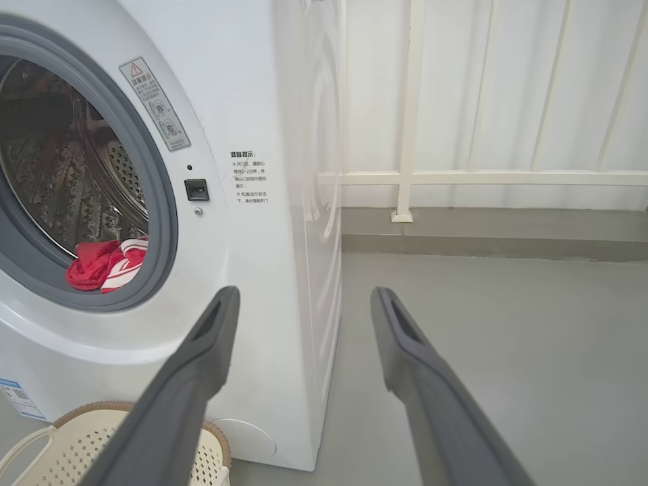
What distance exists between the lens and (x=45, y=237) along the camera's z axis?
1.574 feet

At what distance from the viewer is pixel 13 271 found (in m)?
0.411

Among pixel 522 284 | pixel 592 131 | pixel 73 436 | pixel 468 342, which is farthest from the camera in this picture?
pixel 592 131

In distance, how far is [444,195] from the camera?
52.74 inches

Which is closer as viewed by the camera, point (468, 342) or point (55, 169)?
point (55, 169)

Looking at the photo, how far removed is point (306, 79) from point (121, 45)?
16.5 cm

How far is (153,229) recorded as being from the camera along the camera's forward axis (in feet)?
1.125

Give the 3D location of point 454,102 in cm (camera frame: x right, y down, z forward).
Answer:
(42.5, -46.4, 117.0)

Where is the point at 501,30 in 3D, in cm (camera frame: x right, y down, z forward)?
(53.1, -64.0, 107.5)

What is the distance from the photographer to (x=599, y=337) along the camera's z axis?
2.572 feet

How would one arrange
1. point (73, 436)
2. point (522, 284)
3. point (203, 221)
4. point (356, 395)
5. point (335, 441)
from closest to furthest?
point (203, 221), point (73, 436), point (335, 441), point (356, 395), point (522, 284)

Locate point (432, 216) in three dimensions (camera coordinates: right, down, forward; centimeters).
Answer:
(39.6, -9.7, 128.7)

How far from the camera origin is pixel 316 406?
1.555 ft

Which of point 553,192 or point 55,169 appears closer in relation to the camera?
point 55,169

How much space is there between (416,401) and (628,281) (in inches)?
48.58

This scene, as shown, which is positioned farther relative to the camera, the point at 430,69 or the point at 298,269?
the point at 430,69

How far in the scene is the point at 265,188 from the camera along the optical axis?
29.3 centimetres

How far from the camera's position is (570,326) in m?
0.824

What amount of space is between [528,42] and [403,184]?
54.0cm

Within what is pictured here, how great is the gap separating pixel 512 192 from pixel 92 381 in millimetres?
1407

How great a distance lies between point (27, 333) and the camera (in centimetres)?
44.0

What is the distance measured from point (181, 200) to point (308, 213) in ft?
0.445

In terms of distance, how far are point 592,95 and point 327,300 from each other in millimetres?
1125
